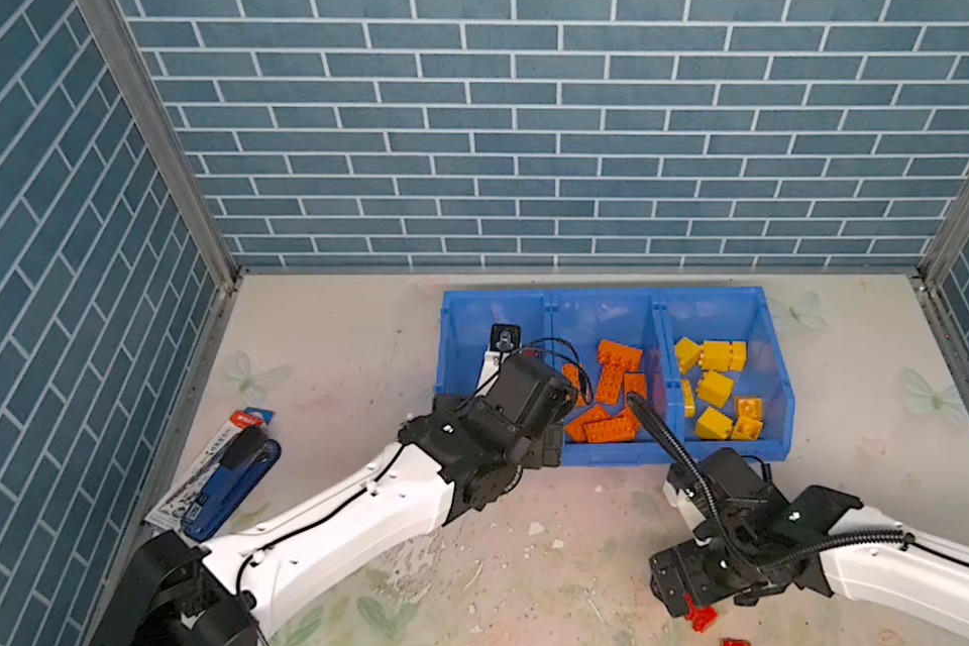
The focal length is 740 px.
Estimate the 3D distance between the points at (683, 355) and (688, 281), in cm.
22.8
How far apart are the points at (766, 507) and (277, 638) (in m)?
0.584
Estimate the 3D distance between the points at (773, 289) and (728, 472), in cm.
60.7
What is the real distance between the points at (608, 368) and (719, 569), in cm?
41.2
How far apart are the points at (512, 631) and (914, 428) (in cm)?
64.7
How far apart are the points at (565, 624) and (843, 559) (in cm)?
39.6
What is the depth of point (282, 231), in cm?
122.5
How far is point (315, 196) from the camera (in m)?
1.173
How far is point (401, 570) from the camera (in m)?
0.918
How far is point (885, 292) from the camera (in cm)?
124.1
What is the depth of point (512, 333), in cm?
75.7
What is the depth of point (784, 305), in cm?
120.7
